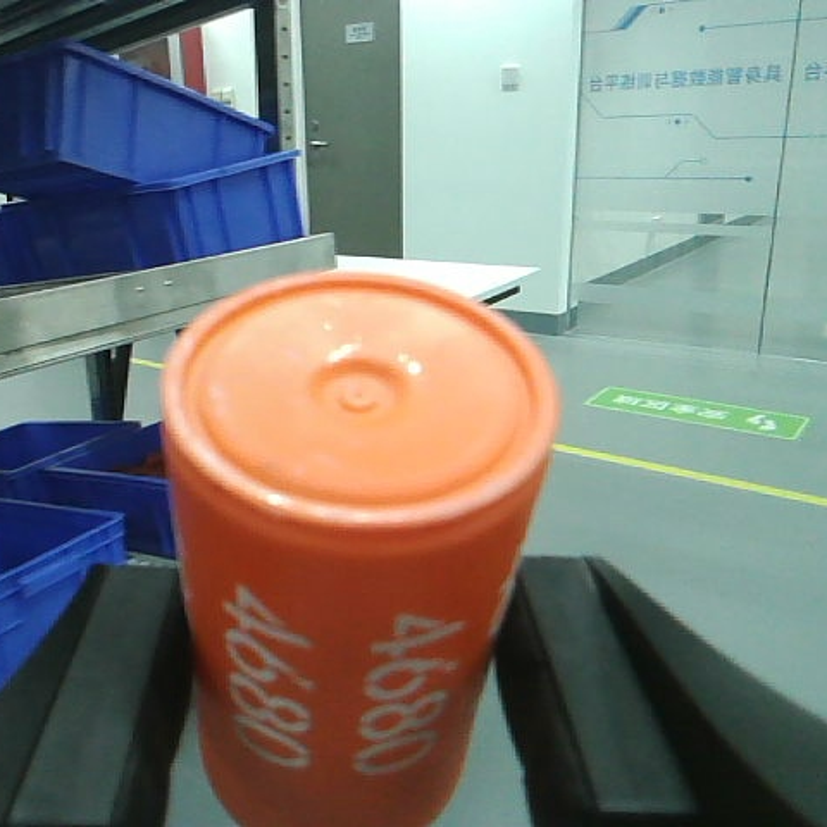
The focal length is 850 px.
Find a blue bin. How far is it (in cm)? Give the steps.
Pixel: (52, 119)
Edge pixels: (103, 52), (115, 188)
Apparent span = sqrt((115 - 103)^2 + (188 - 52)^2) = 137 px
Real span: about 19.0 cm
Depth = focal length * real span / apparent span = 850 * 19.0 / 137 = 117.9 cm
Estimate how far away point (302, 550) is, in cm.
8.3
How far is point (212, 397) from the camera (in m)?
0.093
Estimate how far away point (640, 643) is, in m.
0.092
